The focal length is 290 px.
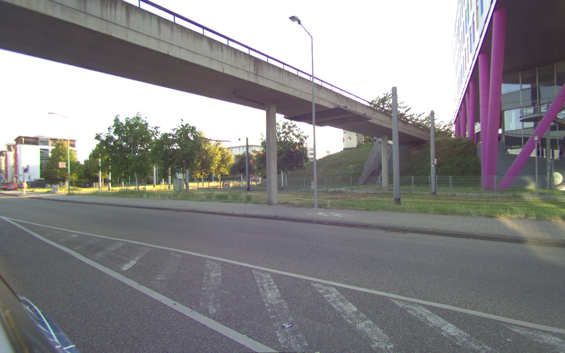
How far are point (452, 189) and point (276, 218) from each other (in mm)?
20379

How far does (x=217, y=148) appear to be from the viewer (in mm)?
55100

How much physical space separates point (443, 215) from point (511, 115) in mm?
31944

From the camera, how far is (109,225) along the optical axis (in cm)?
1016

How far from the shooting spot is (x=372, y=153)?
4151cm

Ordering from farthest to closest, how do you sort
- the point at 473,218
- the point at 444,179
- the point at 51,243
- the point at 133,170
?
the point at 444,179 > the point at 133,170 > the point at 473,218 > the point at 51,243

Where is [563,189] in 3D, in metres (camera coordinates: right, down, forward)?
(22.27, 1.07, 22.92)

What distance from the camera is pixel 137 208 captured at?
17184 millimetres

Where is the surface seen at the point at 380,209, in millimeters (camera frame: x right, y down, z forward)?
(4522, 1441, 13023)

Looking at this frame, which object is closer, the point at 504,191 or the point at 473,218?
the point at 473,218

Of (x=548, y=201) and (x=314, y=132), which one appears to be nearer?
(x=314, y=132)

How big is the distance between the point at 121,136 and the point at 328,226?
2559 cm

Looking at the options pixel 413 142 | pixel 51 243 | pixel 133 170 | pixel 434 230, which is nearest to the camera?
pixel 51 243

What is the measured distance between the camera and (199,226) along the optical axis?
10039 mm

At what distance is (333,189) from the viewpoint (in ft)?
102

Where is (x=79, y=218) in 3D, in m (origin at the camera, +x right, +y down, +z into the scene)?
(-8.12, 1.72, 11.98)

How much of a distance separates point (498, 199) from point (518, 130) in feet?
54.7

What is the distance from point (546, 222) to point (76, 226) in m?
14.8

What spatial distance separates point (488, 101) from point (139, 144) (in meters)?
32.4

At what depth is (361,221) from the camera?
10.2m

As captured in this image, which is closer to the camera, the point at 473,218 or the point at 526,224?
the point at 526,224

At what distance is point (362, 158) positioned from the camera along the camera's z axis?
41713mm

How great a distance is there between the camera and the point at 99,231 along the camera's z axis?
8.79 m
